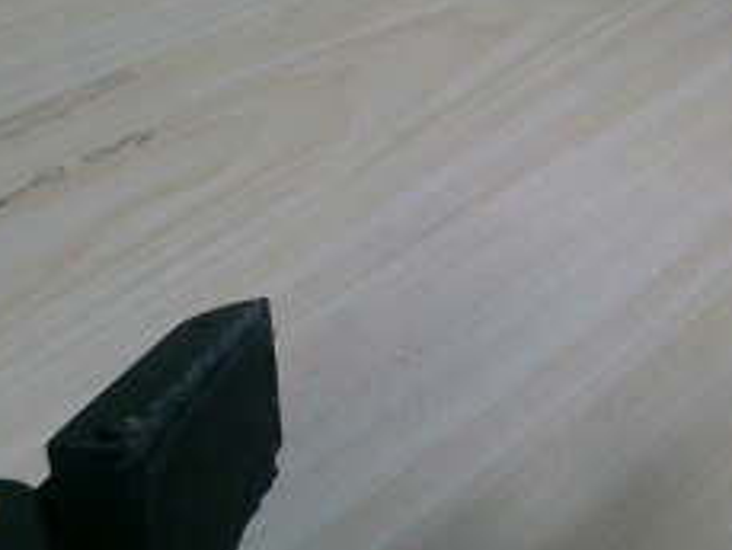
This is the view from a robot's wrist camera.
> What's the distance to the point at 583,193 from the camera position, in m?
About 0.181 meters.
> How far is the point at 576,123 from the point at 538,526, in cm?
About 11.6 centimeters.
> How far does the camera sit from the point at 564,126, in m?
About 0.195 meters.
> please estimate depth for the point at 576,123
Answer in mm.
About 195 millimeters.
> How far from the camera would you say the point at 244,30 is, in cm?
About 22.4 centimeters.
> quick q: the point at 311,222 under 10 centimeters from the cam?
No.
